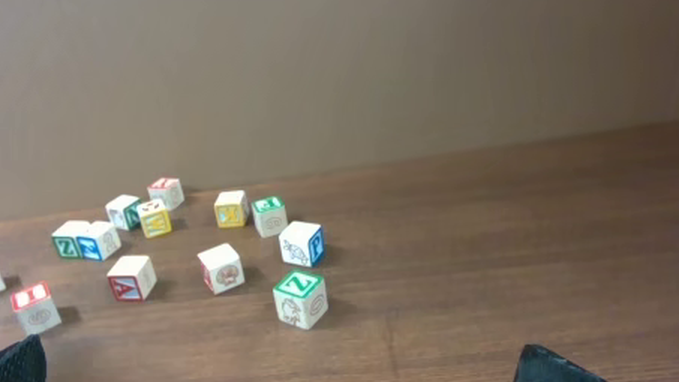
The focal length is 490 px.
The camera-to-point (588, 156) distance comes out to 24 inches.
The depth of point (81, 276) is 18 inches.
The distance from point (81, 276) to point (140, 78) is 9 inches.
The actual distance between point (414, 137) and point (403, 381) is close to 15 inches.
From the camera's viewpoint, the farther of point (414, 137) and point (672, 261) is point (414, 137).
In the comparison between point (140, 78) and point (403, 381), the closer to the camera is point (403, 381).
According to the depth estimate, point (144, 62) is 22 inches from the camera.
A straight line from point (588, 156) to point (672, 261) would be 8 inches long.
